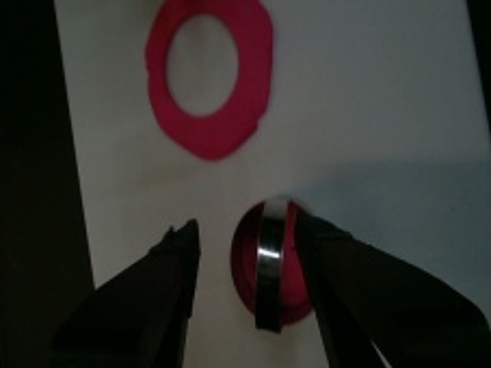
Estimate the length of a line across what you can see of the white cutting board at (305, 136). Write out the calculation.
Actual size ≈ 25.2 cm
Opposite edges: (80, 168), (483, 112)
Apparent size = sqrt((483 - 80)^2 + (168 - 112)^2) = 407 px
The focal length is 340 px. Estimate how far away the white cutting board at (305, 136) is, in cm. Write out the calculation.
Depth = focal length * actual size / apparent size = 340 * 25.2 / 407 = 21.1 cm
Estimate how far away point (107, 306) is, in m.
0.083
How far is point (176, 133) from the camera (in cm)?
22.4
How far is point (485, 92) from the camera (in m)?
0.179
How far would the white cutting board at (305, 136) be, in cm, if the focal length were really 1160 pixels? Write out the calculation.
Depth = focal length * actual size / apparent size = 1160 * 25.2 / 407 = 71.8 cm
